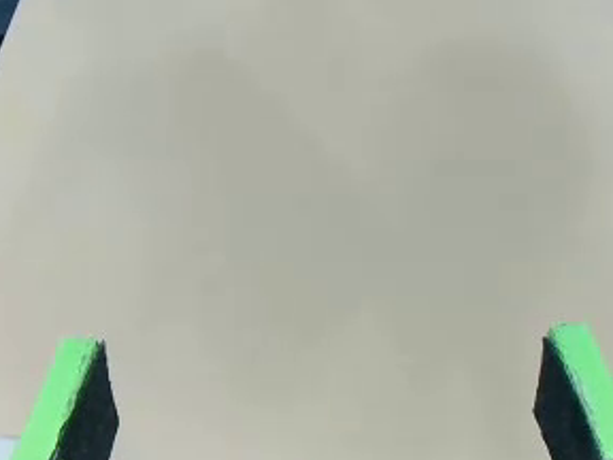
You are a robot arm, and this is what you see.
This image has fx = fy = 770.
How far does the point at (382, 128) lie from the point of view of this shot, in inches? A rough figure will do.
approximately 18 in
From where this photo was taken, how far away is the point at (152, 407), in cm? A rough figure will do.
approximately 38 cm
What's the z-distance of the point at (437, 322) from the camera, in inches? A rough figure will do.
approximately 15 in
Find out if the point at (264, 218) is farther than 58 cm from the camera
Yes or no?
no
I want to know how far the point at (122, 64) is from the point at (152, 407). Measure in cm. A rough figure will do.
approximately 24 cm
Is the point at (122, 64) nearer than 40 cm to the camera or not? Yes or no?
no
